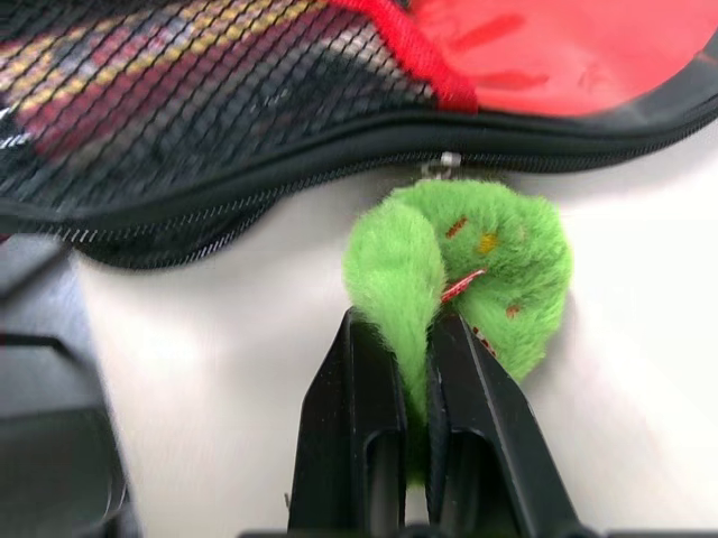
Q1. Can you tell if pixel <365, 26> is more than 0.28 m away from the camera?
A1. No

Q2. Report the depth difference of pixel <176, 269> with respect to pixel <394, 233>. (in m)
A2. 0.04

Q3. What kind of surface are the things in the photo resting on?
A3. A white tabletop

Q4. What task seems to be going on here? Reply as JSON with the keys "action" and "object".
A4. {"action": "gripping", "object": "green fuzzy item"}

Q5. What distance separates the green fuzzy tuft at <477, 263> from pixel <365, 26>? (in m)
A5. 0.08

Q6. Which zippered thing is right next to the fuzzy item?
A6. A black mesh bag

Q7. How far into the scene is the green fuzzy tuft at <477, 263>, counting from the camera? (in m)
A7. 0.10

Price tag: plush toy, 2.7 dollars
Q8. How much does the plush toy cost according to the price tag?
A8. 2.7 dollars

